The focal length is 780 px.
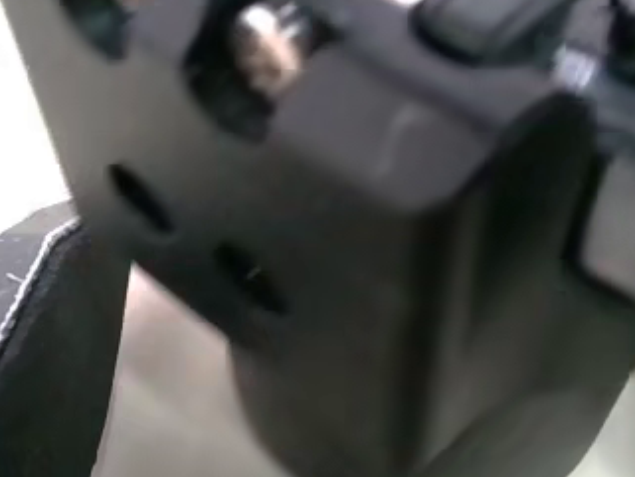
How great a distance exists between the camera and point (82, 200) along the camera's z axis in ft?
0.209

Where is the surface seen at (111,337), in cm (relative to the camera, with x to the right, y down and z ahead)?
(-2.2, 1.0, 8.4)

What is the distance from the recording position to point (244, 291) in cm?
5.9

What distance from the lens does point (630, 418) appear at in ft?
0.315

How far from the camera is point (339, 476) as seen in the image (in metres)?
0.087

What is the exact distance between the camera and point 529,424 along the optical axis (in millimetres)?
75

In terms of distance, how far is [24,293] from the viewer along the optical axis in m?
0.070

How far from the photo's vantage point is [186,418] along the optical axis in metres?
0.097

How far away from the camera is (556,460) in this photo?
8.6 cm

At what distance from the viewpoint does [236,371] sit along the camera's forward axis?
93 millimetres
